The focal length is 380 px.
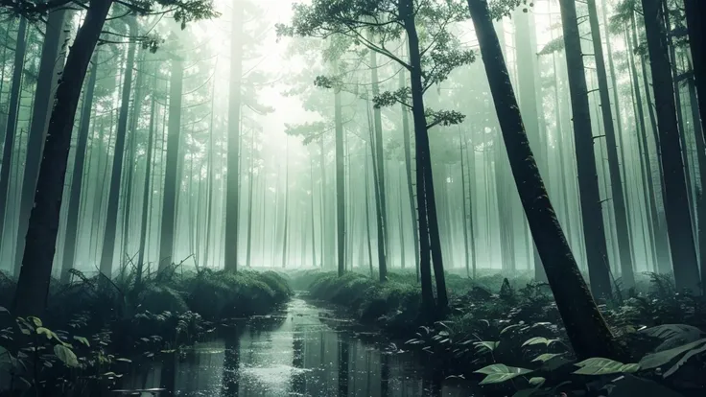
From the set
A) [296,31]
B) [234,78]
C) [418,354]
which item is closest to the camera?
[418,354]

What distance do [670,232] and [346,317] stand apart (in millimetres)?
8668

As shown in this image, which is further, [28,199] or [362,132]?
[362,132]

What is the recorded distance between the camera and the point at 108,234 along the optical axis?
49.4 feet

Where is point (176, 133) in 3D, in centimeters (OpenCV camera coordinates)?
(-756, -278, 1627)

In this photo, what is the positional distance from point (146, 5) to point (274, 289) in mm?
11912

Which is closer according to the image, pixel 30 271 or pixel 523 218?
pixel 30 271

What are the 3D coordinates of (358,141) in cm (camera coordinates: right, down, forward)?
(40, -436, 2894)

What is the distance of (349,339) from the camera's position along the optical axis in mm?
8594

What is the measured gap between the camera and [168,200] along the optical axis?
15.2 metres

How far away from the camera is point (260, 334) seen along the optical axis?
30.4ft

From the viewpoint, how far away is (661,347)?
9.36 feet

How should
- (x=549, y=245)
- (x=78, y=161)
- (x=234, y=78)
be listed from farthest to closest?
(x=234, y=78), (x=78, y=161), (x=549, y=245)

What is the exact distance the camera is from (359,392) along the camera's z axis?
486 cm

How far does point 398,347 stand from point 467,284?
24.7 ft

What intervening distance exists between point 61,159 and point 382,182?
11.6 m

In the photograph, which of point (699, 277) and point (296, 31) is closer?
point (699, 277)

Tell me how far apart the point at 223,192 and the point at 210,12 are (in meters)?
33.8

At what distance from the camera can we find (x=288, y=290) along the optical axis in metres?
18.9

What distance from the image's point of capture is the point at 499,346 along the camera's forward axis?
5.75 metres

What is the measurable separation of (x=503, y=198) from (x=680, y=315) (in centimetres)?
1664

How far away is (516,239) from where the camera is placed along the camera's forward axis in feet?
124

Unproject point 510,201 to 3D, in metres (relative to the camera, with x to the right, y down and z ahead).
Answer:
(10.02, 0.21, 24.06)
